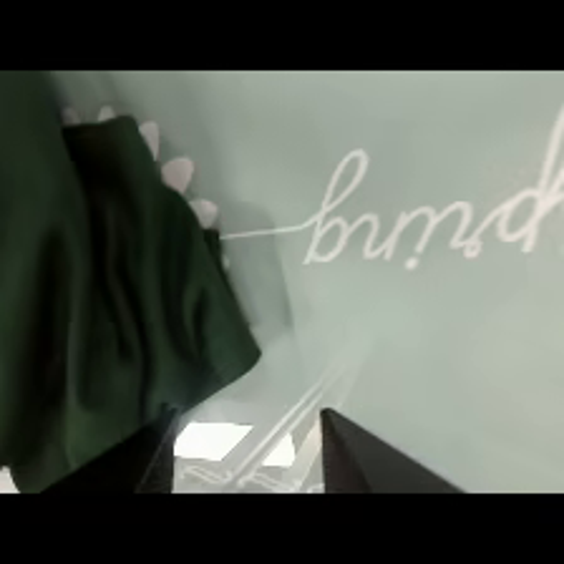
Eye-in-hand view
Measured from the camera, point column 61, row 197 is 8.4 inches away.
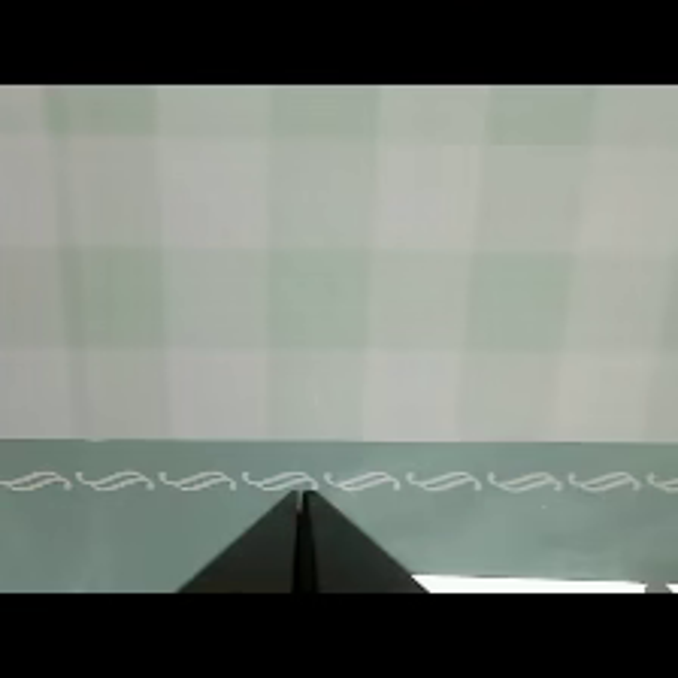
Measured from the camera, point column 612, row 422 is 12.2 inches away.
